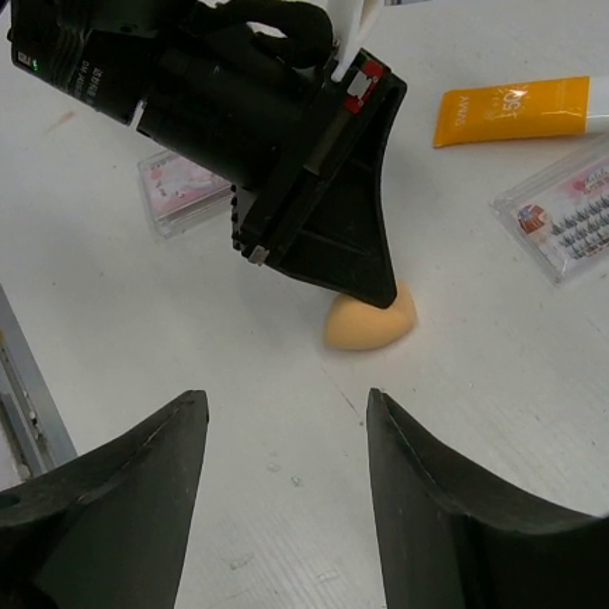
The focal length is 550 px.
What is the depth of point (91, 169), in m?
0.425
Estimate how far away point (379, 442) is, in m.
0.124
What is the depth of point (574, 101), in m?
0.319
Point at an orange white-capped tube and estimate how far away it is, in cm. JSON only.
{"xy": [571, 105], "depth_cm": 31.9}
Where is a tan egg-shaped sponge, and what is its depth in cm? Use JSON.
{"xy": [359, 326], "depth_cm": 30.4}
